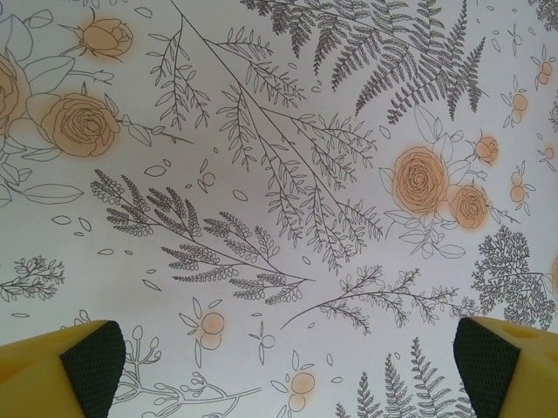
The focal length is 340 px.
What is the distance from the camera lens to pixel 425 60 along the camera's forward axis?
0.200 meters

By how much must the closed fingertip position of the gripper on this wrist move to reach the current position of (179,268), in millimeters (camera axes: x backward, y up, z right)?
(-60, 7, -49)

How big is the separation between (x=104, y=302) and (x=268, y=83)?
12.6cm

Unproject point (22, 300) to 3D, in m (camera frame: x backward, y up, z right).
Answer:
(-0.134, -0.036, -0.104)

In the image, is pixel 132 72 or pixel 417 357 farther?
pixel 417 357

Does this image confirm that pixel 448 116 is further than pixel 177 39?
Yes

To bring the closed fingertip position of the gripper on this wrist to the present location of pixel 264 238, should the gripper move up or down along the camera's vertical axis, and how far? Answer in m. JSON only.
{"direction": "up", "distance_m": 0.020}

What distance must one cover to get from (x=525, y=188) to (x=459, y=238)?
0.216ft

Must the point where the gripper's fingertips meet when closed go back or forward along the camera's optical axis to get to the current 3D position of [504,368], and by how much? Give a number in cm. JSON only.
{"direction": "back", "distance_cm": 2.1}

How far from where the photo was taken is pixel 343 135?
0.597 feet

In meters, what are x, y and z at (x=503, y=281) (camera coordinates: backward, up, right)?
(-0.220, -0.047, 0.145)

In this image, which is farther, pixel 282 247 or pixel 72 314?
pixel 282 247

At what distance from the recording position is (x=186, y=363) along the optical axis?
0.508ft

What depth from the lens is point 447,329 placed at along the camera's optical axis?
0.204 metres

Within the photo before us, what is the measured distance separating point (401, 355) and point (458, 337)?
4.51 inches

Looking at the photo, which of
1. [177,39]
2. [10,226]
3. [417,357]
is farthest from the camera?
[417,357]

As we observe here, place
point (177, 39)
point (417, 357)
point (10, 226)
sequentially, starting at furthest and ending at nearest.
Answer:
point (417, 357), point (177, 39), point (10, 226)

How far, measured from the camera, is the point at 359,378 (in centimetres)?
18.4

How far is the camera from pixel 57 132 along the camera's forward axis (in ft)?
0.456

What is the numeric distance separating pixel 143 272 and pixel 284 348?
7.8 cm

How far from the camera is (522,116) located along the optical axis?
22.6 centimetres

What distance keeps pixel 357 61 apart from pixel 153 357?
18.0 centimetres

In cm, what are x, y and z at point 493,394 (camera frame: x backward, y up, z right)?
(-7.7, -4.3, 4.9)

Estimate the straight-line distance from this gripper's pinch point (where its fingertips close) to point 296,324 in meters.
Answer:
0.082

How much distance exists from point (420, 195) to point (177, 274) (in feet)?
0.463

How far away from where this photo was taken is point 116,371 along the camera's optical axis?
0.297 ft

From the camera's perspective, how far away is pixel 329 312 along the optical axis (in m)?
0.179
